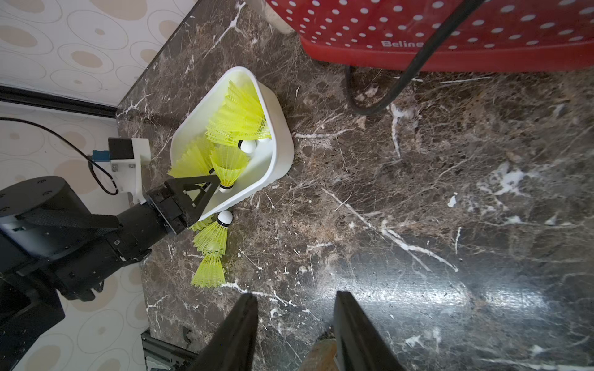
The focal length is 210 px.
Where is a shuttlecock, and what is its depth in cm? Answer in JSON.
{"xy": [230, 160], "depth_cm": 36.5}
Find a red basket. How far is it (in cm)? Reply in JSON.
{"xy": [516, 35], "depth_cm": 14.6}
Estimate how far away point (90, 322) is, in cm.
61.4
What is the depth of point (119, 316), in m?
0.667
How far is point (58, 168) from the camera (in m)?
0.628
